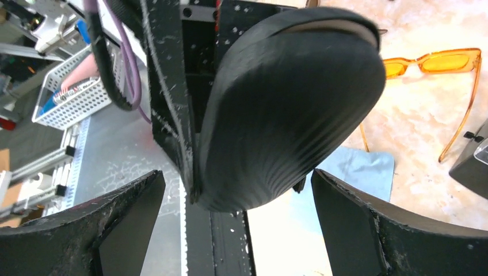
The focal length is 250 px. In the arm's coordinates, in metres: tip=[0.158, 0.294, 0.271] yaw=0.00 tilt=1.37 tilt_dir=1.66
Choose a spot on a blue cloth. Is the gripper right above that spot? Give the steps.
Blue cloth: pixel (361, 168)
Going straight down, the gripper lands at: (314, 230)
Offset right in the image: about 0.079 m
Offset up in the image: about 0.081 m
Image right, in the arm's axes = (cos(yaw), sin(yaw)) = (cos(0.00), sin(0.00)) = (1.000, 0.000)
Image up, in the arm's axes = (-sin(yaw), cos(yaw)) = (0.000, 1.000)
Move = offset right * image right + offset up * image up = 0.079 * (1.000, 0.000) + 0.081 * (0.000, 1.000) = (0.079, 0.081) m
New position = tip + move = (0.158, 0.294) + (0.079, 0.081) = (0.237, 0.375) m
Distance to move = sqrt(0.079^2 + 0.081^2) = 0.113 m
Lined up (within 0.02 m)? 0.113 >= 0.02, so no
